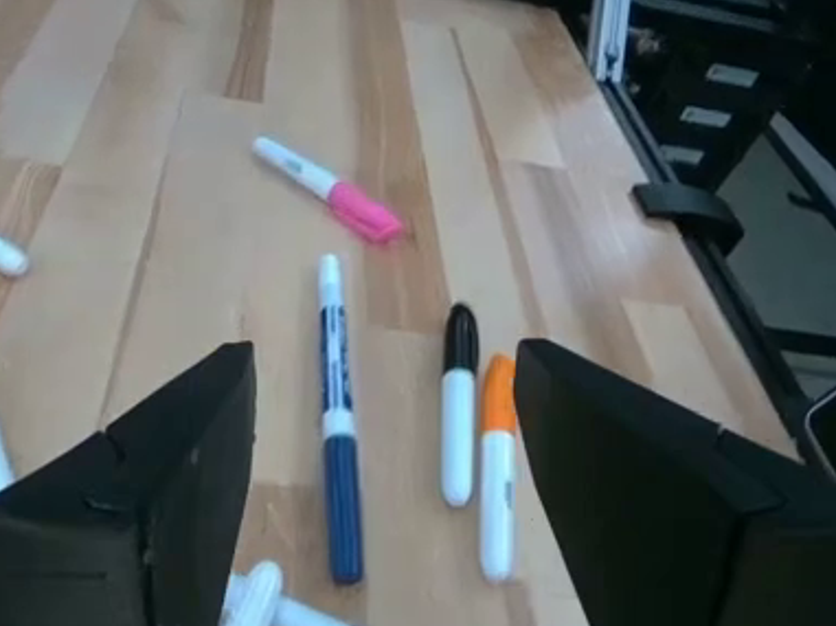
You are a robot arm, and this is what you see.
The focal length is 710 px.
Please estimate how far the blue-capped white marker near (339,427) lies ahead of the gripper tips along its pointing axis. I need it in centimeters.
10.9
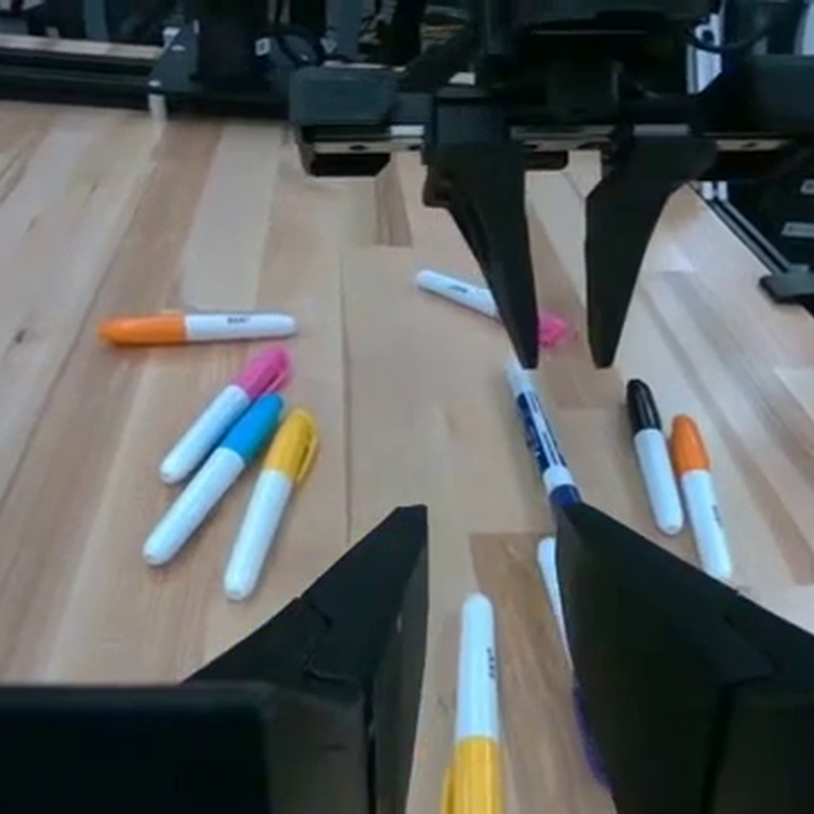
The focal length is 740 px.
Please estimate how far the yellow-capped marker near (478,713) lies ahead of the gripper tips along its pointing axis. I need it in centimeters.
6.5
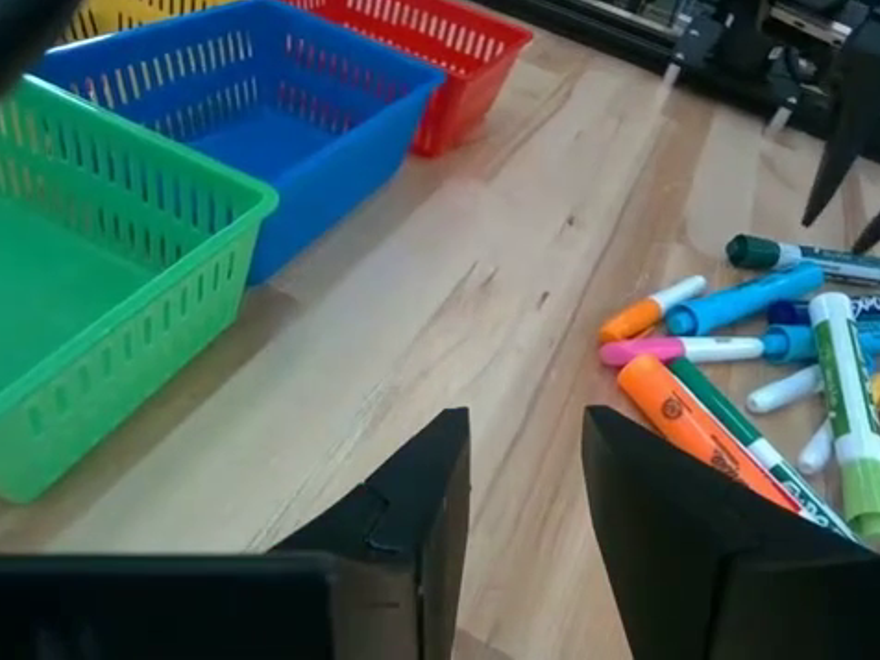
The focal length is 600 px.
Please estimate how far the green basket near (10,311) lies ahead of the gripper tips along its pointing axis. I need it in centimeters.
9.5
